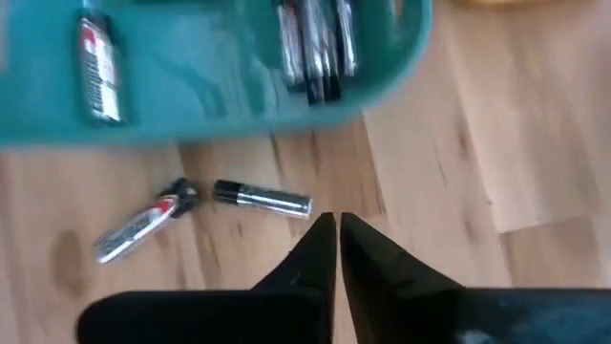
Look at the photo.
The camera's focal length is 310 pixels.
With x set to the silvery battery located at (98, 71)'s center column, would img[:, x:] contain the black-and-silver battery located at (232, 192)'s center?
Yes.
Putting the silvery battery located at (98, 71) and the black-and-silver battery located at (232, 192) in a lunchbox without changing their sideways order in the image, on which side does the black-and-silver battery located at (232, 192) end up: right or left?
Right.
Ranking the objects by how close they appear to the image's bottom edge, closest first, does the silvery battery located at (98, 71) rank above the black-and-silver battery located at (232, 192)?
No.
